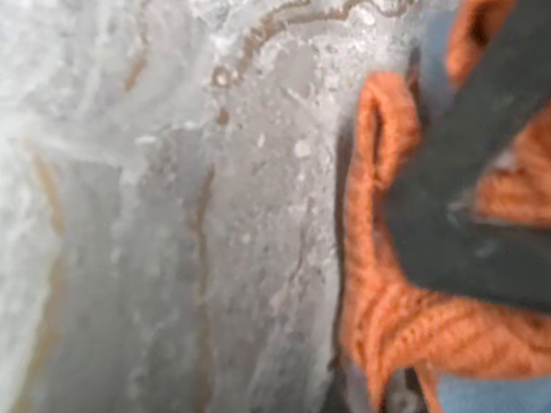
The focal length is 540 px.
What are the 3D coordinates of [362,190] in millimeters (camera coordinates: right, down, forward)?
(16, -3, 99)

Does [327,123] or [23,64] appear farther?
[327,123]

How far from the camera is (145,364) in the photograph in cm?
9.0

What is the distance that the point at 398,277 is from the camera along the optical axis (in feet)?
0.303

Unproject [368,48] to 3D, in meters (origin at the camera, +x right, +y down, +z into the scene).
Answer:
(0.020, -0.032, 0.112)

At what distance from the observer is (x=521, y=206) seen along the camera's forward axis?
8.1 cm

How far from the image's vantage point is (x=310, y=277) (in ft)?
0.340

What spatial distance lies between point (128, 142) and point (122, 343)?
0.027 m

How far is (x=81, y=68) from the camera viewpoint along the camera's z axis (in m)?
0.085

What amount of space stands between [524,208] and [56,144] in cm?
7.0

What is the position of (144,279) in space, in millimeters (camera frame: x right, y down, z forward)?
(-18, 9, 89)

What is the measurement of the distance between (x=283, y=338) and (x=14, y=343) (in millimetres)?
40

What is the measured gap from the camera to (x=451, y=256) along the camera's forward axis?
0.081m

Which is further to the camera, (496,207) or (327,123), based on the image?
(327,123)

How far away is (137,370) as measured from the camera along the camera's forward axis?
8.9 cm

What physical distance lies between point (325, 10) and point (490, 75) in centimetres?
4.9

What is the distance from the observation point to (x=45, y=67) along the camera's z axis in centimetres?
8.3

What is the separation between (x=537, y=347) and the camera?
0.285ft
